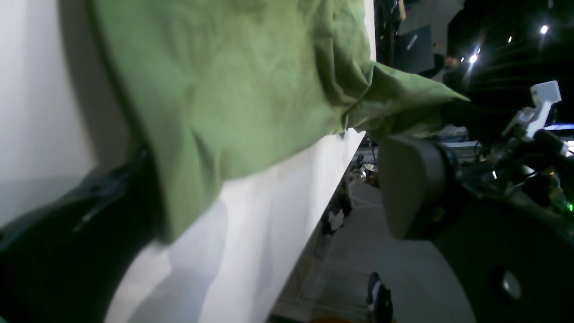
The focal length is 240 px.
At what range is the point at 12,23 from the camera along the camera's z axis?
0.195ft

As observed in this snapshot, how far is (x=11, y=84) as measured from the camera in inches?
2.39

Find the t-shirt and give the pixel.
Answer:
[232,89]
